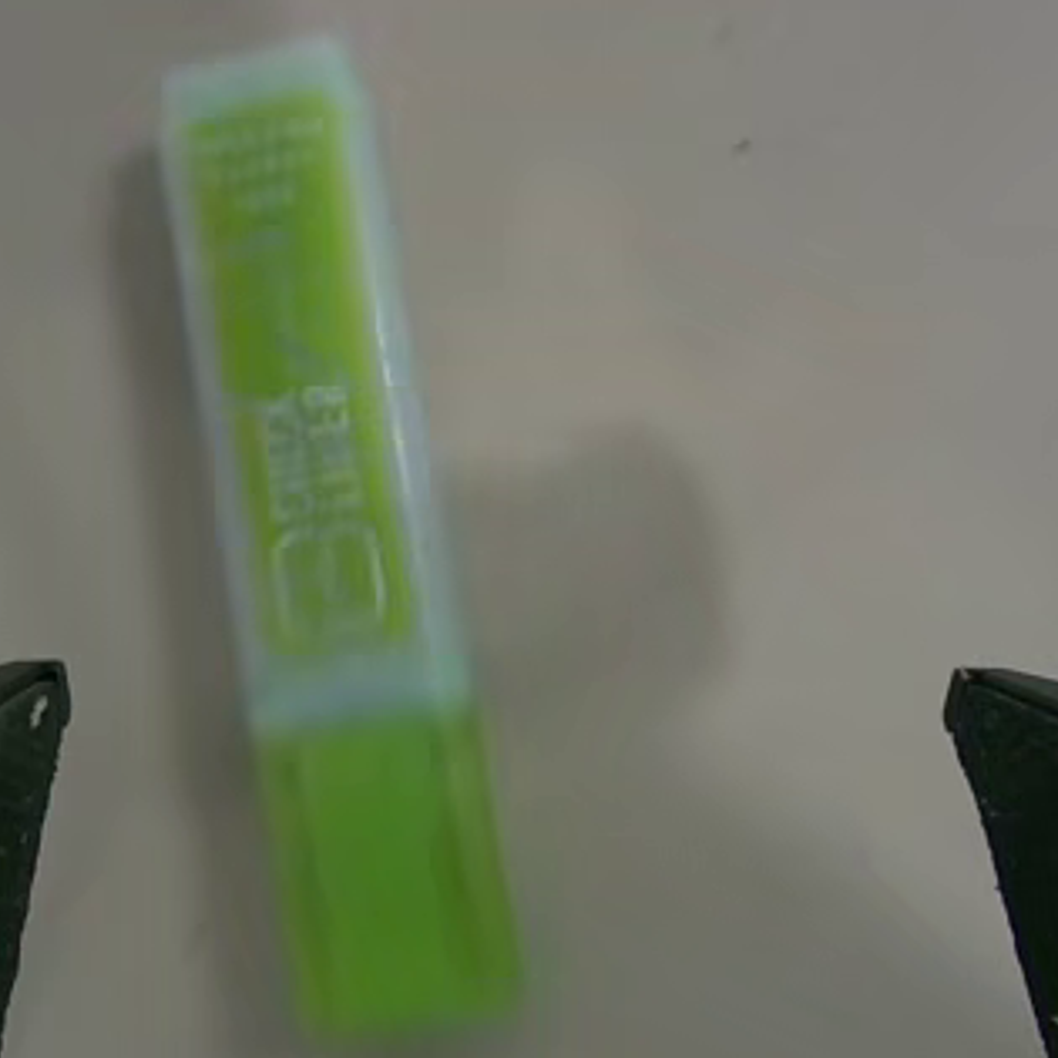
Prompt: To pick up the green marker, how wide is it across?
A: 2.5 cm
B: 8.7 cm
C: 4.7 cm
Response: A: 2.5 cm

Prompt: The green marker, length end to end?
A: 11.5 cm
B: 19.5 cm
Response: A: 11.5 cm

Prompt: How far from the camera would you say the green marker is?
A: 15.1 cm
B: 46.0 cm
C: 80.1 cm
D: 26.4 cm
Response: A: 15.1 cm

